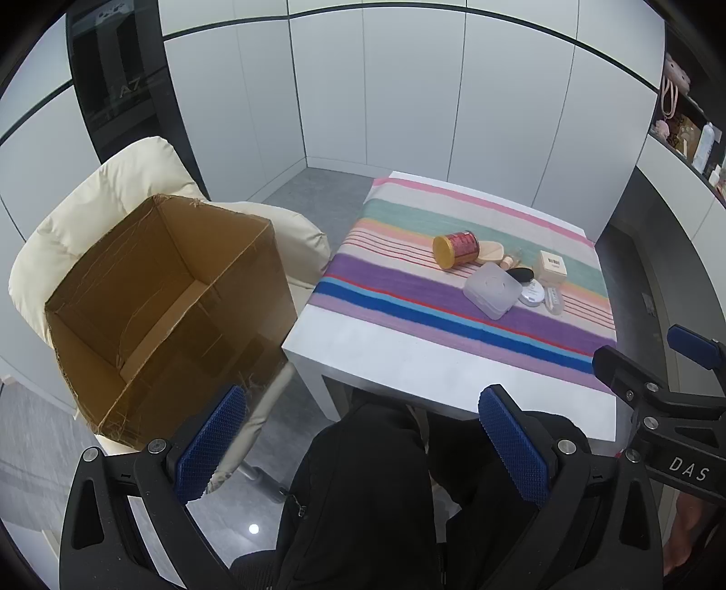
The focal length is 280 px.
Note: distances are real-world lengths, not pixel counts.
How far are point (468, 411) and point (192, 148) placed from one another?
1.27 m

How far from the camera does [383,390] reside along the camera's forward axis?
35.8 centimetres

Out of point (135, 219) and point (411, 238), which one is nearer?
point (135, 219)

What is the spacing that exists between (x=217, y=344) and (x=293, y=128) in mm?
1558

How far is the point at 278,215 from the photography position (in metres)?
0.45

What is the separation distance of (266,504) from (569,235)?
105.9 cm

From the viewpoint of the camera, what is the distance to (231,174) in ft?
3.69

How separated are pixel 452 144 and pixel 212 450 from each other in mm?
1446

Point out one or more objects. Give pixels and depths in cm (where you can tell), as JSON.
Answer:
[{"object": "open cardboard box", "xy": [167, 299], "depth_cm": 46.2}, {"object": "cream chair", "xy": [113, 181]}]

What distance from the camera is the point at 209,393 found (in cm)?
26.1

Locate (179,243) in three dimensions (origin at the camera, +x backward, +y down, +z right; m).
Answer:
(-0.425, -0.116, -0.332)

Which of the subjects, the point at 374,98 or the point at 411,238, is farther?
the point at 374,98

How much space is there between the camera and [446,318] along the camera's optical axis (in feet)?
1.31

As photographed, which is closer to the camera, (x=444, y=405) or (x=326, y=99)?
(x=444, y=405)

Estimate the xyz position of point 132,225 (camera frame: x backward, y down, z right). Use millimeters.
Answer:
(-334, -135, -379)

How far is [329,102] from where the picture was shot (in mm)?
1212

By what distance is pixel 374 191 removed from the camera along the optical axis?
2.020ft

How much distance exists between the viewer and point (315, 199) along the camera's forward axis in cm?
139.0
